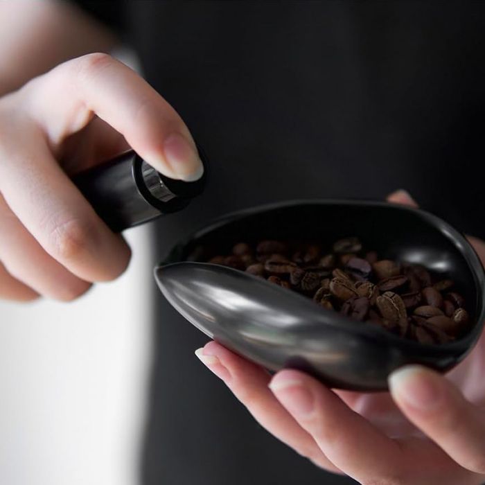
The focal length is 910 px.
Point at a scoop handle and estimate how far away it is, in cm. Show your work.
Location: (133, 190)
Edge pixels: (77, 188), (199, 193)
Size in the image = √((199 − 77)² + (193 − 188)²) = 122 px
Actual size ≈ 4.4 cm
Depth = focal length × actual size / size in the image = 910 × 4.4 / 122 = 32.8 cm
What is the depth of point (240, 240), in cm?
35.9
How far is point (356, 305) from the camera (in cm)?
29.5
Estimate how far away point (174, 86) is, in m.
0.46
